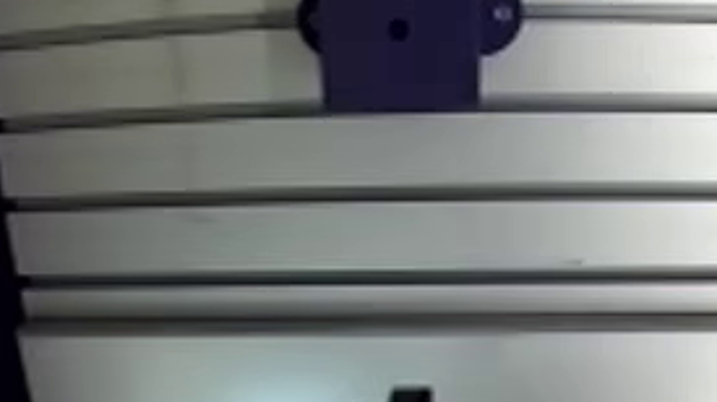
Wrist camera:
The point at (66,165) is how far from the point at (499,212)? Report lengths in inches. around 10.2 inches
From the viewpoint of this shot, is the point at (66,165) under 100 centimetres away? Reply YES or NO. YES
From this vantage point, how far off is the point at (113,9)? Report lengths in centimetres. around 55.3 centimetres
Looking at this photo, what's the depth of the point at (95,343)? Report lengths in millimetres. around 603 millimetres
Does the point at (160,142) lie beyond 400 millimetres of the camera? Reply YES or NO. YES
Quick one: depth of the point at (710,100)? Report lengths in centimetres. around 52.4 centimetres
